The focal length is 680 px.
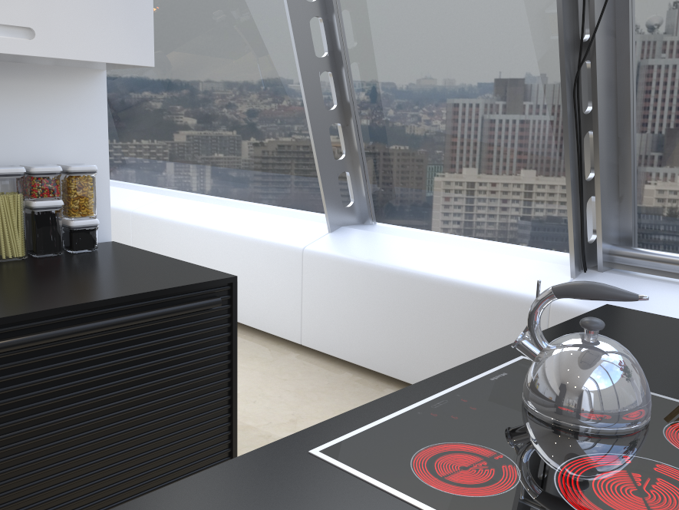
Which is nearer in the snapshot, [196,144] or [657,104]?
[657,104]

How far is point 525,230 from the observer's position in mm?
3444

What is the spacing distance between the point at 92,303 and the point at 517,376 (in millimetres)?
1133

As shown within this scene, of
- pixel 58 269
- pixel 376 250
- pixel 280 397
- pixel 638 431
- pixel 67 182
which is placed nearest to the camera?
pixel 638 431

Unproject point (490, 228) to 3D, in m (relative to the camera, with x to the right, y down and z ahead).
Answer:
(0.80, -0.14, 3.59)

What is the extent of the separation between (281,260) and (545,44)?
191 cm

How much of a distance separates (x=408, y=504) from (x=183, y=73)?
4.56 m

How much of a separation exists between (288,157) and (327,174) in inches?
26.0

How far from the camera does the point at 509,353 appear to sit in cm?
151

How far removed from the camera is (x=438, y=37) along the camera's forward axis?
3.34 m

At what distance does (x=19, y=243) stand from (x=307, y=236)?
1.95m

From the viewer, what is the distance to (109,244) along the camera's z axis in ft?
8.71

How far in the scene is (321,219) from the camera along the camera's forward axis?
4371 mm

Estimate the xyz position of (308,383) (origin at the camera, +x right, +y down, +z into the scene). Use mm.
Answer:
(-164, 672, 3575)

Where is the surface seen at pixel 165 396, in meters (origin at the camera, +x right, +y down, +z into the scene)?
(-0.53, 0.43, 2.07)

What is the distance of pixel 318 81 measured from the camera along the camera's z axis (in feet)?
12.4

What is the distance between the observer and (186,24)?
4.71m

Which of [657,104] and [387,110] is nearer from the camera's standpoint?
[657,104]

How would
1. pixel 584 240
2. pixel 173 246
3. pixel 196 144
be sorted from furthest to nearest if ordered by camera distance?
pixel 196 144
pixel 173 246
pixel 584 240

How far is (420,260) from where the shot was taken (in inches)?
136

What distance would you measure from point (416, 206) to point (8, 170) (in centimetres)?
225

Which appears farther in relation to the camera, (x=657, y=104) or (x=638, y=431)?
(x=657, y=104)

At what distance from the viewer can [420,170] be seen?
12.4ft
